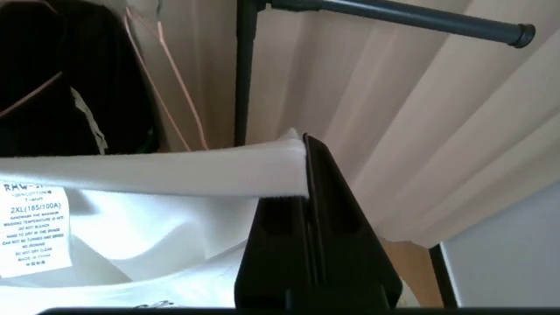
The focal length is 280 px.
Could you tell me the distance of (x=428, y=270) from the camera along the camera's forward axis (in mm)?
1378

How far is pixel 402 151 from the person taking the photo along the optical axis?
80.4cm

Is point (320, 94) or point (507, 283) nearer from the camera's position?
point (320, 94)

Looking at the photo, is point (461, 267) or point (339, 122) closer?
point (339, 122)

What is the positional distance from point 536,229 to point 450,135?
517 mm

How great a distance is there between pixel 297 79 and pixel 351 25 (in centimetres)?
17.2

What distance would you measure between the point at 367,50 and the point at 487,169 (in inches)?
24.40

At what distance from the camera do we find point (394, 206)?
1121 millimetres

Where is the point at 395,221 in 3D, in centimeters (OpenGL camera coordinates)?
(50.6, -26.7, -125.0)

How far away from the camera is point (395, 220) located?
1.230 metres

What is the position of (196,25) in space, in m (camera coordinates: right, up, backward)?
(-0.161, 0.259, -0.535)

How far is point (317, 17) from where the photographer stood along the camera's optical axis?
1.670 ft

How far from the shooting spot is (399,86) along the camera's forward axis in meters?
0.606

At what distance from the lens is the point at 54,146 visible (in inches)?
19.36

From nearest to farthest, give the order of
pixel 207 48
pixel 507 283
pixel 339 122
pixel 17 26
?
1. pixel 17 26
2. pixel 207 48
3. pixel 339 122
4. pixel 507 283

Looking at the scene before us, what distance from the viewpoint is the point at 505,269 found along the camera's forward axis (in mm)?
1015

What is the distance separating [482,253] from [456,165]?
1.649ft

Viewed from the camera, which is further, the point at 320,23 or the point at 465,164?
the point at 465,164

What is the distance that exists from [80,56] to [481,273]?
4.739 ft

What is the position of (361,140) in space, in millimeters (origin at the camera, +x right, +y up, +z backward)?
(222, 57, -774)

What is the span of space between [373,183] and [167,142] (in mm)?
675

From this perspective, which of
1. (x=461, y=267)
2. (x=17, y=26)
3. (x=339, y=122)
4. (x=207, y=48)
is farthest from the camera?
(x=461, y=267)

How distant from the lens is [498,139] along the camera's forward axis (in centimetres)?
74.9
